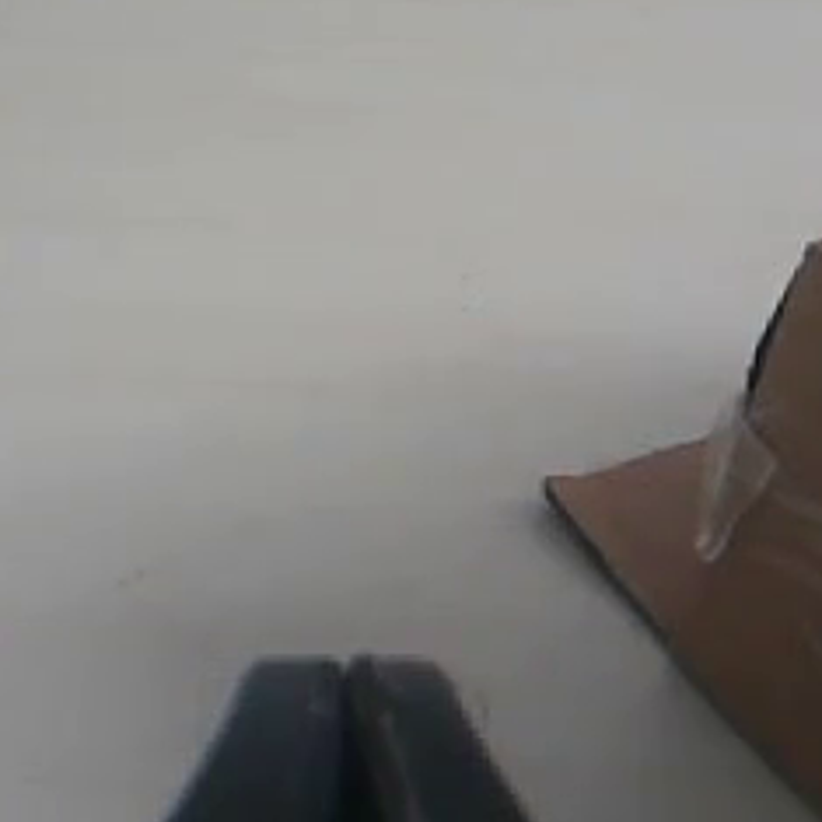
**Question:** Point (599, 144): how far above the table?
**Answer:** 0.0 centimeters

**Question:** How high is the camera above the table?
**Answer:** 26.6 centimeters

